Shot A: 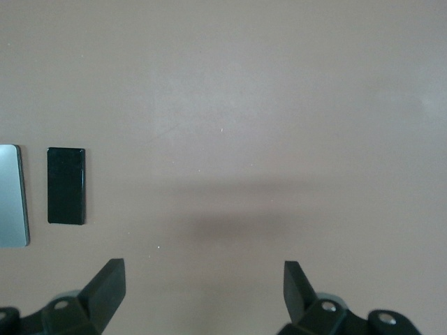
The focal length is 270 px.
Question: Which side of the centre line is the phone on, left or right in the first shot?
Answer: left

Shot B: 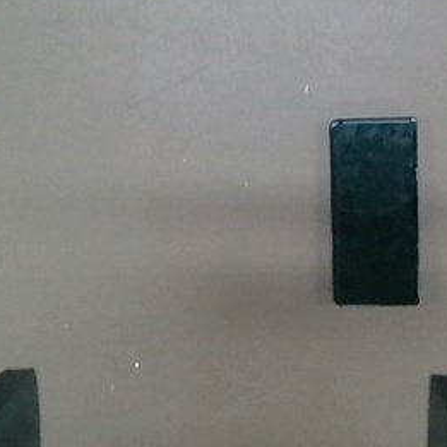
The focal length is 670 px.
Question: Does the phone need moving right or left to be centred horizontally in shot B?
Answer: left

